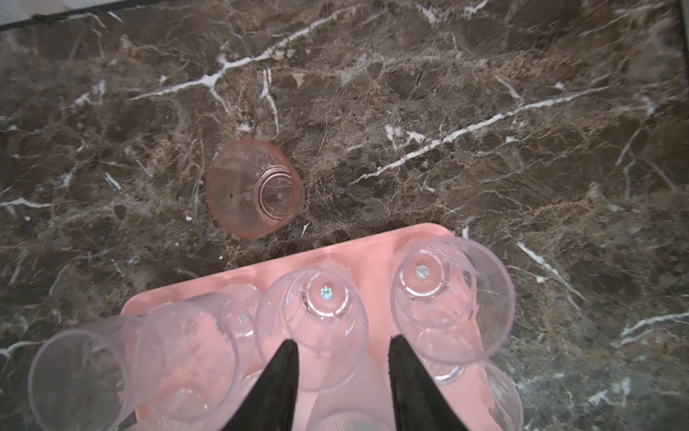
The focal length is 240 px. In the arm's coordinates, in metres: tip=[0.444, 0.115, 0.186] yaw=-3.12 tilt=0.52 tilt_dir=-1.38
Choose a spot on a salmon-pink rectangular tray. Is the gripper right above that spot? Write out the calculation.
Salmon-pink rectangular tray: pixel (364, 255)
Going straight down, the gripper lands at: (357, 270)
Gap right in the image ~ 0.008 m
Gap up in the image ~ 0.015 m
Image right, in the arm's axes = (cos(yaw), sin(yaw)) = (cos(-3.12), sin(-3.12)) = (-1.000, -0.022)
Image up, in the arm's axes = (-sin(yaw), cos(yaw)) = (0.022, -1.000)
Move = gap right * image right + gap up * image up = 0.008 * (-1.000, -0.022) + 0.015 * (0.022, -1.000) = (-0.008, -0.015) m
New position = tip + move = (0.444, 0.115) + (-0.008, -0.015) = (0.436, 0.100) m
Length of the move = sqrt((-0.008)**2 + (-0.015)**2) = 0.017 m
Lined up (within 0.02 m)? 0.017 < 0.02, so yes
